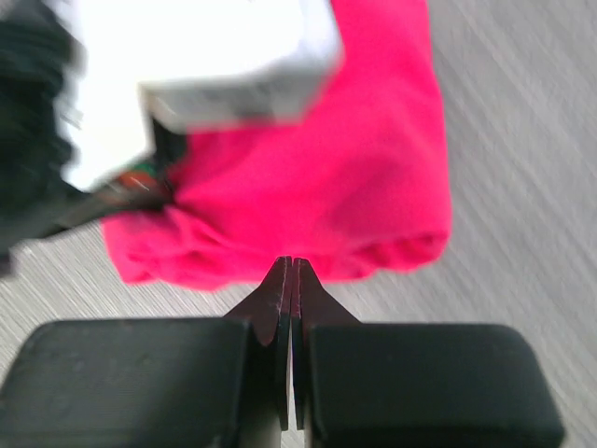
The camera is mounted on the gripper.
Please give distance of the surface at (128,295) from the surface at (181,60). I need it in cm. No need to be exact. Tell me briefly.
The real-world distance between the surface at (128,295) and the surface at (181,60) is approximately 21 centimetres.
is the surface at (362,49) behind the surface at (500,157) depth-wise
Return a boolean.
False
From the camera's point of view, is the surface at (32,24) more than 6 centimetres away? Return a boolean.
True
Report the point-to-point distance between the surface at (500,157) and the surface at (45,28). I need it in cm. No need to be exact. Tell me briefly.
A string stretched from the surface at (500,157) to the surface at (45,28) would measure 23 centimetres.
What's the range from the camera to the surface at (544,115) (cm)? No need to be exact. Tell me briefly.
From the lens, the surface at (544,115) is about 22 centimetres away.
